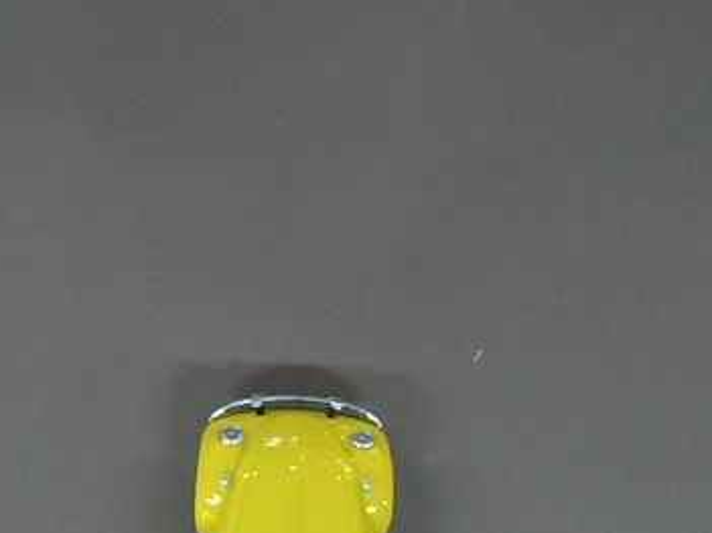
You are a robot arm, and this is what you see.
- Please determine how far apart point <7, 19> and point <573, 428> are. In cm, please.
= 18.2
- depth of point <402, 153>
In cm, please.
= 25.0
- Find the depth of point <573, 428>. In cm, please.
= 25.6
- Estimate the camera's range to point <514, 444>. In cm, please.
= 25.4
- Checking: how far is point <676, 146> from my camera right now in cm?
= 25.8
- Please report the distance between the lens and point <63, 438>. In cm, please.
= 24.0
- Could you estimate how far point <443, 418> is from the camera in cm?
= 25.2
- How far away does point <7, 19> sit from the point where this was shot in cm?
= 23.7
